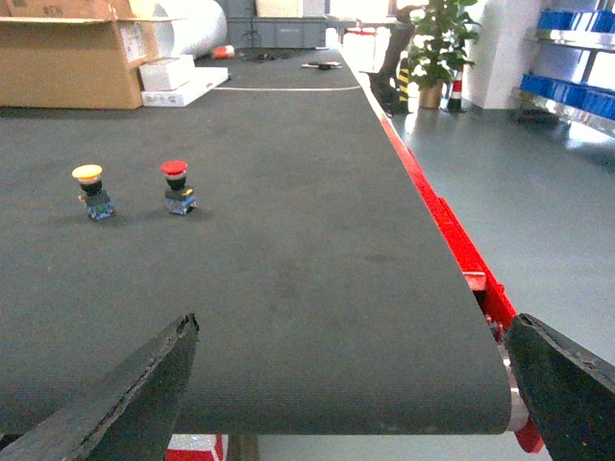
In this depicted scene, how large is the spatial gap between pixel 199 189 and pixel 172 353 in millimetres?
637

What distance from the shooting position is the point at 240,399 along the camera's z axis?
13.77 inches

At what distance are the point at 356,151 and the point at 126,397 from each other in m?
0.86

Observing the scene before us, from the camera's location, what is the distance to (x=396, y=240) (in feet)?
1.79

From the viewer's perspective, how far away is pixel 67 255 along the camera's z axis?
506mm

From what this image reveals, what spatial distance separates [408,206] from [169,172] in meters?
0.38

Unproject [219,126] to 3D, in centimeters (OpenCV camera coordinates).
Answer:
(-25.6, -31.1, 104.7)

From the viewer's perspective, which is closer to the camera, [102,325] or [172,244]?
[102,325]

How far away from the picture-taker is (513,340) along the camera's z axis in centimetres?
9.9

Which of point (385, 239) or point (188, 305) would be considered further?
point (385, 239)

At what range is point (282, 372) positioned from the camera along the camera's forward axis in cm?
35.9

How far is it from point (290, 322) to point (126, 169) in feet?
1.84

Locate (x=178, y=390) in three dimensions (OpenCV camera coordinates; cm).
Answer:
(-3.2, 3.6, 9.1)

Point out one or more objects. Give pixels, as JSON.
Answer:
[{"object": "rack", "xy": [577, 101]}]

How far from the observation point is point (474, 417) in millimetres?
357

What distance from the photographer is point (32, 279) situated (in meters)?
0.46

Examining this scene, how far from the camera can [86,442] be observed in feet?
0.20

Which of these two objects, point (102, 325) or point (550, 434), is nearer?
point (550, 434)
